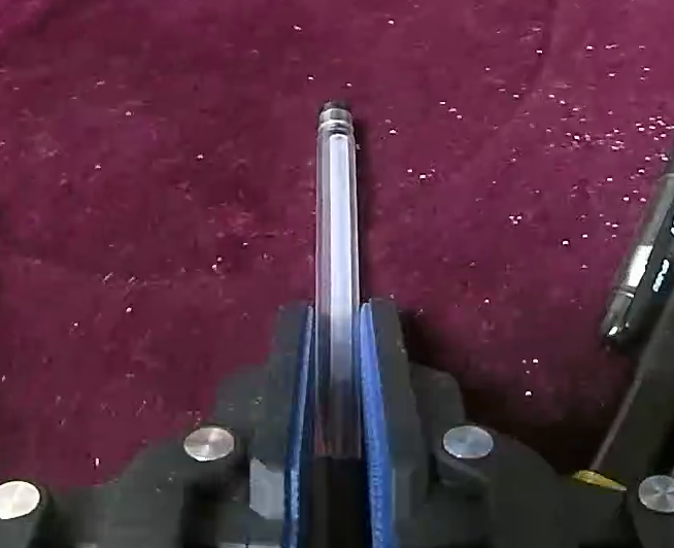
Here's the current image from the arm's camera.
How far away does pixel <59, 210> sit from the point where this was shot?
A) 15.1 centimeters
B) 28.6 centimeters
A)
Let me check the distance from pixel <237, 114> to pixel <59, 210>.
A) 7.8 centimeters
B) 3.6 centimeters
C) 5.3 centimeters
C)
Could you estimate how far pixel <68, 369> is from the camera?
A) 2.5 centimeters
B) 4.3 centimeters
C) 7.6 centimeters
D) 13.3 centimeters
D)
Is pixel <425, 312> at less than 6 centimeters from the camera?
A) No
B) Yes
A)
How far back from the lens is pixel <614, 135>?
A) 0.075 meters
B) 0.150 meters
B)
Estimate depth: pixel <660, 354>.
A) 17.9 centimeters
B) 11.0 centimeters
B)
